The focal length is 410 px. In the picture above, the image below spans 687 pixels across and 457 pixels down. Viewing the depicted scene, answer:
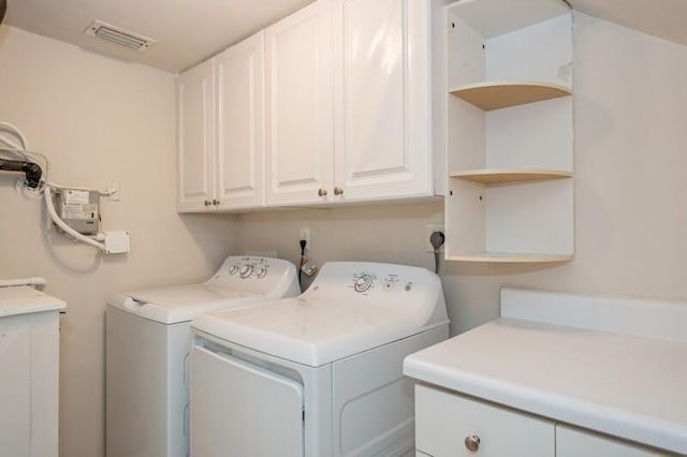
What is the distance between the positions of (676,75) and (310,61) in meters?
1.24

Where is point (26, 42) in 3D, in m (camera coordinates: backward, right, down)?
(-1.94, -1.52, -0.89)

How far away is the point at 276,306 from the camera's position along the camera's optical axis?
5.58 ft

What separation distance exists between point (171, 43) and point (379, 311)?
167 centimetres

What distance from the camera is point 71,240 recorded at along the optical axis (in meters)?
2.05

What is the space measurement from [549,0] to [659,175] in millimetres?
652

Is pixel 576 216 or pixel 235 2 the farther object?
pixel 235 2

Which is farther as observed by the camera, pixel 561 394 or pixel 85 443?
pixel 85 443

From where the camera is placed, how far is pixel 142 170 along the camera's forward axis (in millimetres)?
2305

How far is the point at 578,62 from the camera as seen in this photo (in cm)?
137

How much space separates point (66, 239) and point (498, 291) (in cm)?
205

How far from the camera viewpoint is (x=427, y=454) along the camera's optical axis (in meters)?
1.02

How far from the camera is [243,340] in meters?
1.32

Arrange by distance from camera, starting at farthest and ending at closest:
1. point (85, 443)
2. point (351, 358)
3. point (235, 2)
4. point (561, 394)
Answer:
point (85, 443) > point (235, 2) > point (351, 358) > point (561, 394)

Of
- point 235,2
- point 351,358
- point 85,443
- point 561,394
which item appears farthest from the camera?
point 85,443

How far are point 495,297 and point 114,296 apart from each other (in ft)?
6.03

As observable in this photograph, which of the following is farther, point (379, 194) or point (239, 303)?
point (239, 303)

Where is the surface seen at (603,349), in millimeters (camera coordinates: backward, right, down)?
(-1110, 712, 330)

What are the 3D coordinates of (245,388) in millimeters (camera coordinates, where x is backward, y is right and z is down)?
(-1296, -314, 513)

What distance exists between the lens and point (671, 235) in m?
1.20

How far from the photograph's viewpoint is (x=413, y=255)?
1784mm

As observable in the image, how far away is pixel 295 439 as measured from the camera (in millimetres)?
1141

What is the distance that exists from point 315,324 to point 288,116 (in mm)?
920
